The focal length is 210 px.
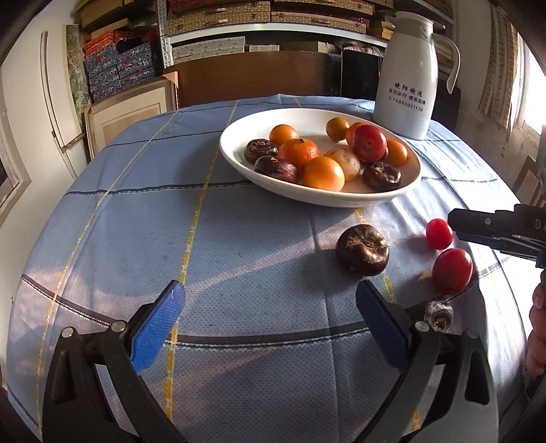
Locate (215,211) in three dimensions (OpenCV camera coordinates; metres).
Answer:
(-0.053, -0.012, 0.200)

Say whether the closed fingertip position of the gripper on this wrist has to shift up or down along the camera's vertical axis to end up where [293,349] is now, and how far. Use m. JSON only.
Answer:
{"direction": "down", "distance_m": 0.043}

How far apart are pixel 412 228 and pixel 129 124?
51.24 inches

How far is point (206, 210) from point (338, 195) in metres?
0.12

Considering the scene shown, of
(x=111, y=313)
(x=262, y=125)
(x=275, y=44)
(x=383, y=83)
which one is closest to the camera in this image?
(x=111, y=313)

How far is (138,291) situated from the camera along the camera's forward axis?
0.14 m

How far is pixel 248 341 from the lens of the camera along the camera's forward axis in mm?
118

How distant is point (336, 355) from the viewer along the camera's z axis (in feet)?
0.36

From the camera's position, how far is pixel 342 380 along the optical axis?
0.10m

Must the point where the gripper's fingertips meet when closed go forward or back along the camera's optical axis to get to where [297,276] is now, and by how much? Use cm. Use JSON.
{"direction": "forward", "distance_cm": 2.1}

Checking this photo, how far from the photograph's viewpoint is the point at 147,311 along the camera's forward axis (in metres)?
0.07

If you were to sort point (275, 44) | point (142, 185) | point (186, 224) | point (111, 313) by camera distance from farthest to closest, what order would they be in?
point (275, 44) > point (142, 185) > point (186, 224) > point (111, 313)

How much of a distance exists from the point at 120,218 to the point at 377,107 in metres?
0.53

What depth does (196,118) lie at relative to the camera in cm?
41.1

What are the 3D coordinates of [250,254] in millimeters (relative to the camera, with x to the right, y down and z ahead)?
(-15, 24, 166)

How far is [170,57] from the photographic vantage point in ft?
2.53

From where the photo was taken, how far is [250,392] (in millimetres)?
95

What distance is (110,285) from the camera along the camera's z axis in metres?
0.14

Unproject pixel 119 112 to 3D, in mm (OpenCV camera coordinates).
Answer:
(-848, -632, 830)

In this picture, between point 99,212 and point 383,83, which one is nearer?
point 99,212

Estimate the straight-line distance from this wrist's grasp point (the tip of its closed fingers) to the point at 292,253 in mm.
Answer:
41

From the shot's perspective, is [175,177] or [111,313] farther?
[175,177]

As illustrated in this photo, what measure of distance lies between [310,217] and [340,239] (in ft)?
0.15

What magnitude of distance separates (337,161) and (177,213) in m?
0.17

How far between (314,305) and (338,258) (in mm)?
39

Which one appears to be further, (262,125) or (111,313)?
(262,125)

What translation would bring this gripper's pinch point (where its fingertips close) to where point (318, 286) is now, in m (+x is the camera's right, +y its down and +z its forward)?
(0.035, 0.010, 0.014)
